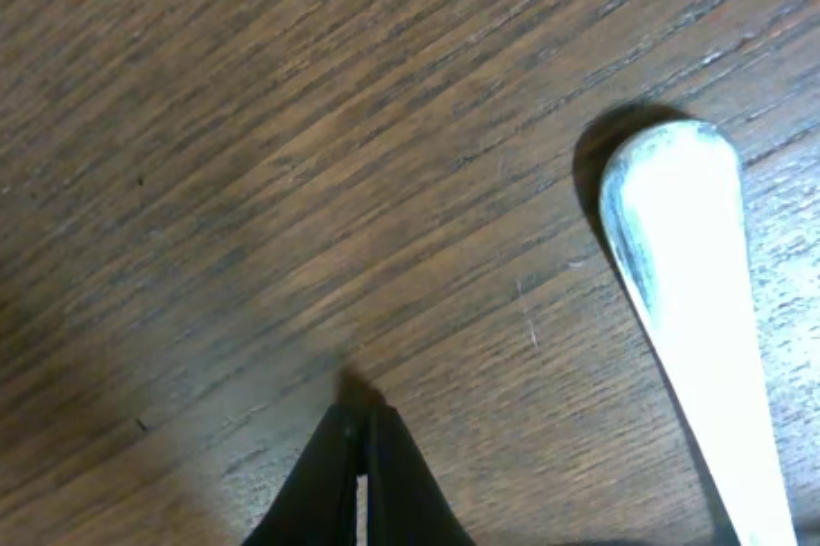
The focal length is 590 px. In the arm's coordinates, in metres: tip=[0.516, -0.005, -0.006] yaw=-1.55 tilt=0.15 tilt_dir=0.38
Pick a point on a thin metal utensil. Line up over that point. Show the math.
Thin metal utensil: pixel (671, 188)
Spot straight below the gripper: (358, 428)
Gap right in the picture ≈ 0.043 m
Gap up in the picture ≈ 0.042 m
Picture right, in the arm's axes = (cos(yaw), sin(yaw)) = (cos(-1.55), sin(-1.55)) = (0.021, -1.000)
Picture up, in the arm's axes = (-sin(yaw), cos(yaw)) = (1.000, 0.021)
Move = gap right × picture right + gap up × picture up = 0.043 × (0.021, -1.000) + 0.042 × (1.000, 0.021) = (0.043, -0.042) m
Goal = tip + move = (0.516, -0.005) + (0.043, -0.042) = (0.559, -0.047) m
Length of the move = √(0.043² + (-0.042)²) = 0.060 m
Lined up before moving (within 0.02 m)? 0.060 ≥ 0.02, so no
